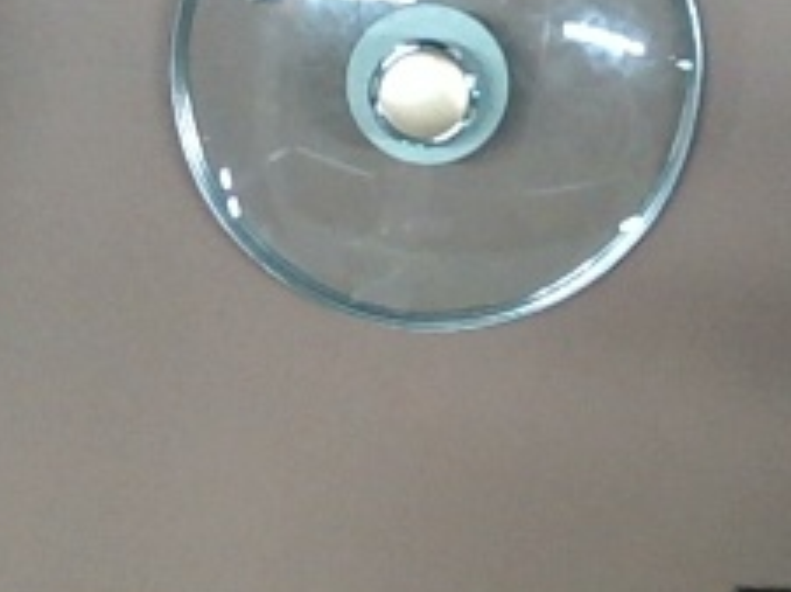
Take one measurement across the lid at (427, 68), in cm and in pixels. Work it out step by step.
True size ≈ 24.1 cm
Endpoints: (173, 68), (701, 68)
Size in pixels = 701 - 173 = 528 px
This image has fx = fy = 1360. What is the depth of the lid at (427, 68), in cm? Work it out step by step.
Depth = focal length * true size / size in pixels = 1360 * 24.1 / 528 = 62.1 cm
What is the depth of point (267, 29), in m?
0.620
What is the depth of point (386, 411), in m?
0.655
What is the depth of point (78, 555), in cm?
67.7
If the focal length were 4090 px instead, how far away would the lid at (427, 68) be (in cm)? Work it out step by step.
Depth = focal length * true size / size in pixels = 4090 * 24.1 / 528 = 186.7 cm
